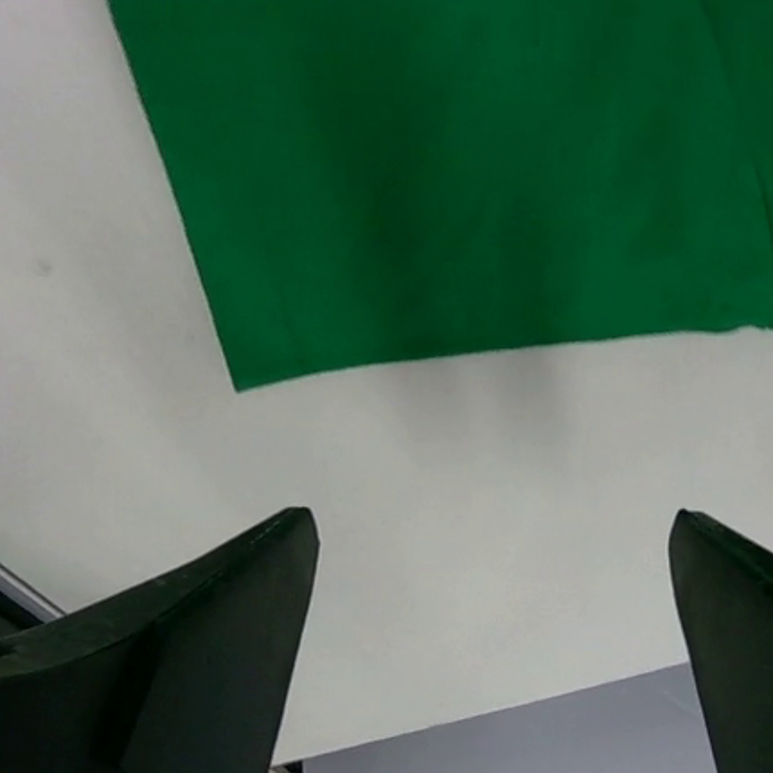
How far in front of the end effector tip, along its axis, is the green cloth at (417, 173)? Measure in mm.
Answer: Around 93 mm.
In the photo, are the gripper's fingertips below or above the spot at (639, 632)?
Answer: Above.
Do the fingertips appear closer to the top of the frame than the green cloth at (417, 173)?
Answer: No.
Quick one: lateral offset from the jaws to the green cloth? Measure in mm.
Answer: Left 20 mm.
